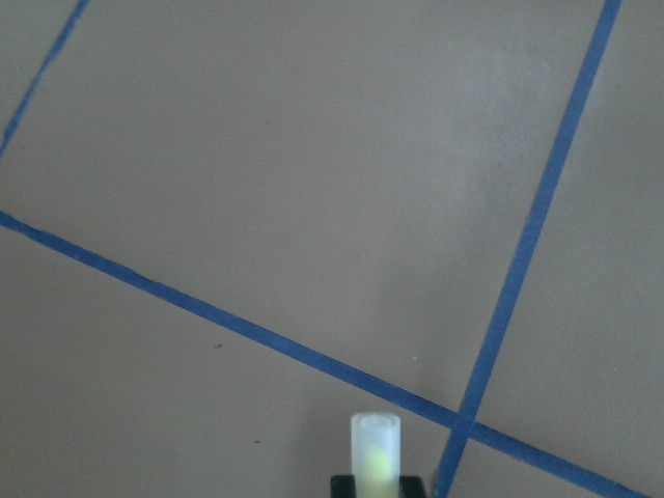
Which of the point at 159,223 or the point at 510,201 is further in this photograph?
the point at 159,223

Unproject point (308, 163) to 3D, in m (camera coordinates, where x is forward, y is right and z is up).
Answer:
(0.336, -0.017, 0.059)

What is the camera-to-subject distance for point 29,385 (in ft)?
1.08

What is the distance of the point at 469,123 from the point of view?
1.058 ft

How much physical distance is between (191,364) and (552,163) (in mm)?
267

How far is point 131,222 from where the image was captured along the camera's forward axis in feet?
1.14

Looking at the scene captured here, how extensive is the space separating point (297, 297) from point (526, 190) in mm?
162

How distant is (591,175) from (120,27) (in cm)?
37.5

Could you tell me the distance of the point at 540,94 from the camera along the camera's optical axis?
1.047 ft

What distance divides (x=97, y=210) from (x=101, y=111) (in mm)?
82

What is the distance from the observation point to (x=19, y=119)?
0.39 meters

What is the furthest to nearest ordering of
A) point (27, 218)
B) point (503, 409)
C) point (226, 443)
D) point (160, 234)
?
1. point (27, 218)
2. point (160, 234)
3. point (226, 443)
4. point (503, 409)

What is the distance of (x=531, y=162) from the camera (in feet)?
1.01

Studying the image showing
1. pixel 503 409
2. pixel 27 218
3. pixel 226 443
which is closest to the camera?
pixel 503 409

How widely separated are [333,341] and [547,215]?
0.510 ft

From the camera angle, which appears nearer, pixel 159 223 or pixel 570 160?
pixel 570 160

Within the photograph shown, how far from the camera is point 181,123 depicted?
0.36 meters

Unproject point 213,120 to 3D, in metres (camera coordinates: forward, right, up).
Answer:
(0.357, -0.089, 0.094)

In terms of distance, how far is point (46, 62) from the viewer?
399 millimetres

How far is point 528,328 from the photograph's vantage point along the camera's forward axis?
28.6 centimetres

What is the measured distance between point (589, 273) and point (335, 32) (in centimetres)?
24.2

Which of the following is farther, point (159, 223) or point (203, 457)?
point (159, 223)

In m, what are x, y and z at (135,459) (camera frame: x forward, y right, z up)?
(0.306, -0.126, -0.135)
